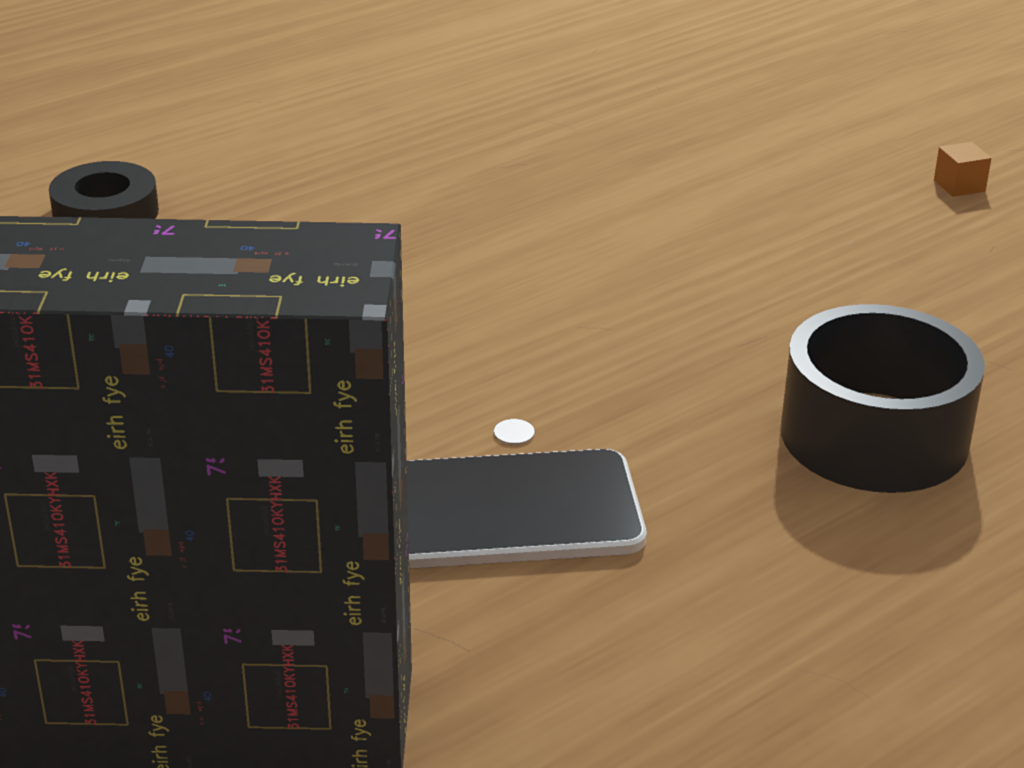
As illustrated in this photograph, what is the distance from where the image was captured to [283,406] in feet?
1.955

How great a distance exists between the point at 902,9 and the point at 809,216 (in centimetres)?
34.2

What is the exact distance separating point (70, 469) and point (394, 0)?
80.2 centimetres

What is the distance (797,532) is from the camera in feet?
2.708

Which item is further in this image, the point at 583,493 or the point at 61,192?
the point at 61,192

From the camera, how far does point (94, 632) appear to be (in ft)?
2.141

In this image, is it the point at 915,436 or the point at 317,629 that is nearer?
the point at 317,629

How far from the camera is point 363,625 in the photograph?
0.649m

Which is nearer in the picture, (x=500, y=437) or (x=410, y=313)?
(x=500, y=437)

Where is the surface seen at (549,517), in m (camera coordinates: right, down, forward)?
(0.017, 0.060, 0.819)

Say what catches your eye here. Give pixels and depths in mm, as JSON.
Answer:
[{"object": "cube", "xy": [962, 169], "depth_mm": 1090}]

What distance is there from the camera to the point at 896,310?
0.896 metres

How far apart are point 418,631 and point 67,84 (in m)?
0.604

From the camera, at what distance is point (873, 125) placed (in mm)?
1180

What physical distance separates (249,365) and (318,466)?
0.148ft

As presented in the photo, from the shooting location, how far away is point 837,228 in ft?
3.491

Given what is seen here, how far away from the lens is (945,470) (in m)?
0.855

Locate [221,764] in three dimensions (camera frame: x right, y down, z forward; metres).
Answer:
(-0.111, 0.145, 0.689)
